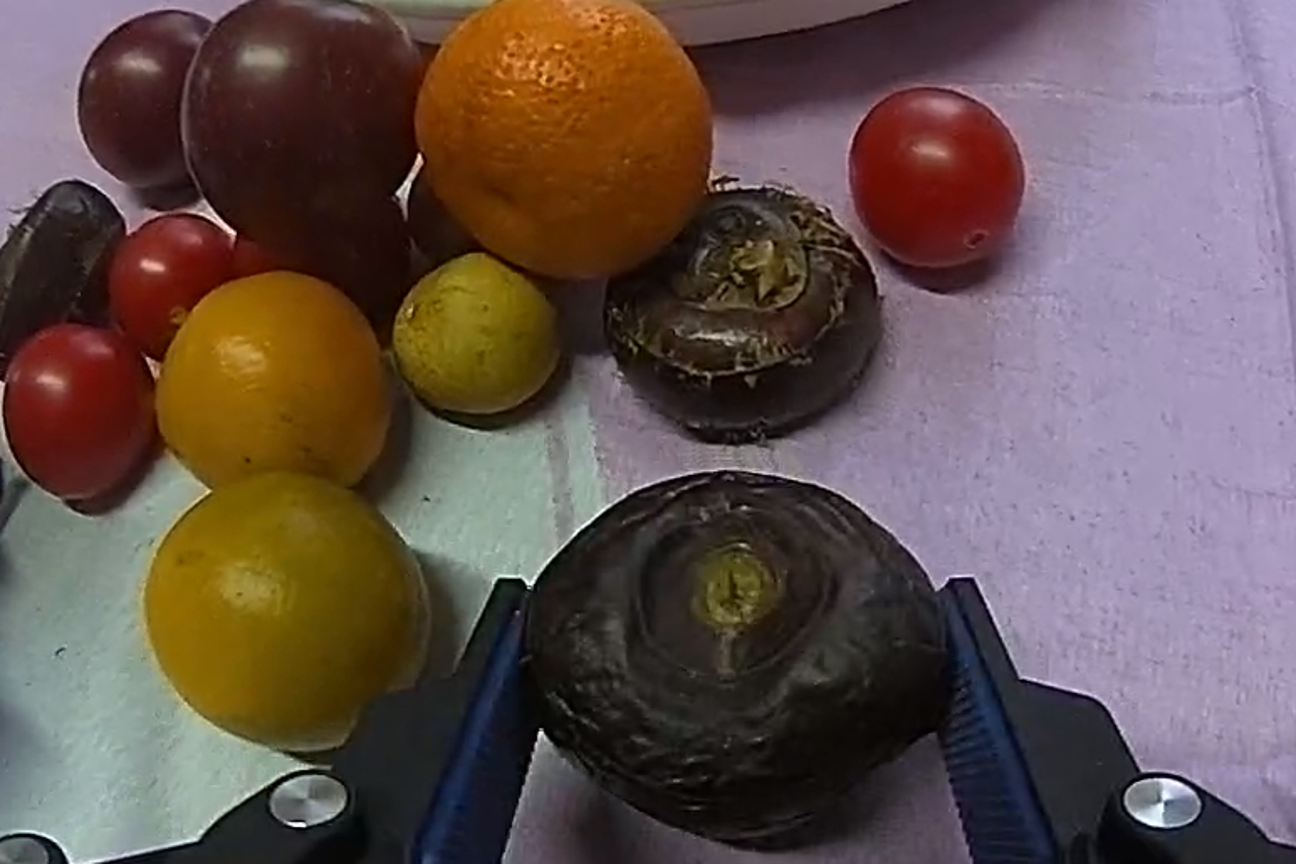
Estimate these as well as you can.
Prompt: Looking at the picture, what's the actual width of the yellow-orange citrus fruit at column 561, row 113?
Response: 4.0 cm

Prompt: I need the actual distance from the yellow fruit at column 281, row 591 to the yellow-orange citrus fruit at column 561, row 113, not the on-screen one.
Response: 7.0 cm

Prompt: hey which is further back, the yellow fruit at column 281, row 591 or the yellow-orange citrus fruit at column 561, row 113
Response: the yellow-orange citrus fruit

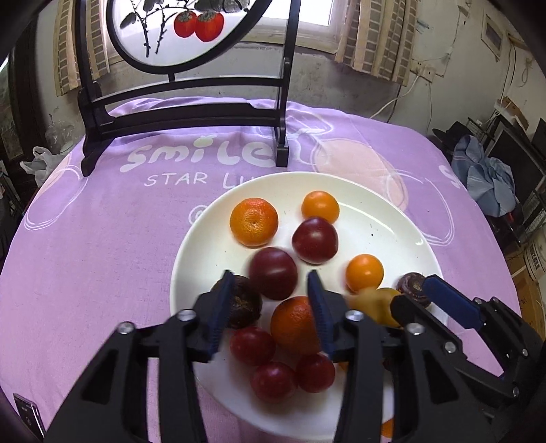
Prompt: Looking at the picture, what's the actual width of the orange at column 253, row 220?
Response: 4.3 cm

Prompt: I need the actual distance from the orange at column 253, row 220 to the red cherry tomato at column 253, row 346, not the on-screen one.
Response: 10.1 cm

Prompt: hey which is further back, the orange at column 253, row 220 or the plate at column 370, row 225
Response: the plate

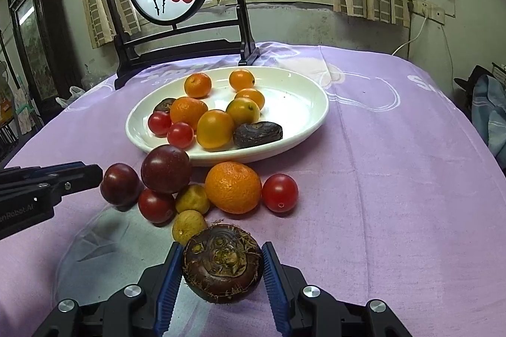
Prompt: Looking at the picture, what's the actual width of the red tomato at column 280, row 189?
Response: 2.7 cm

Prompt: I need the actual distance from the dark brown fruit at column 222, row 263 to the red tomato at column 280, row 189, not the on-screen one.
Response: 8.3 cm

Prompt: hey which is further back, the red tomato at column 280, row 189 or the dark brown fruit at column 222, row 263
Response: the red tomato

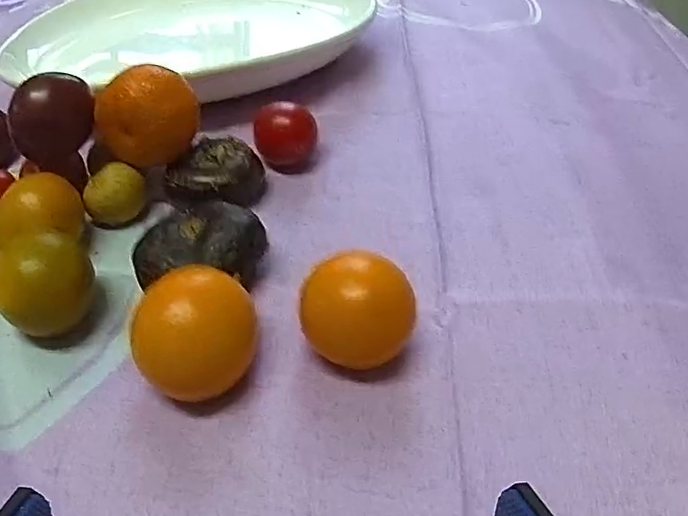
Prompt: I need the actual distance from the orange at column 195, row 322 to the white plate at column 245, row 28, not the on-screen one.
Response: 29.2 cm

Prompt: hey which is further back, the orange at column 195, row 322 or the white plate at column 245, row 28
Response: the white plate

